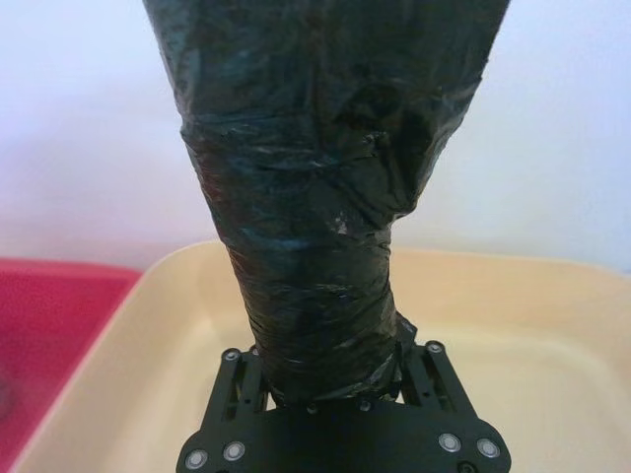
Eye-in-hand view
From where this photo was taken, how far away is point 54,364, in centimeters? Its depth is about 28 centimeters.
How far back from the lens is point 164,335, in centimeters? 29 centimeters from the camera.
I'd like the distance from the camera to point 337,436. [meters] Its depth is about 0.10 meters.
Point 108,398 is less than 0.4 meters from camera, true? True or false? True.
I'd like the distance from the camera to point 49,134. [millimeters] Point 49,134 sits about 297 millimeters away.
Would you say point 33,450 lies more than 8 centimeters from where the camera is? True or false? True.
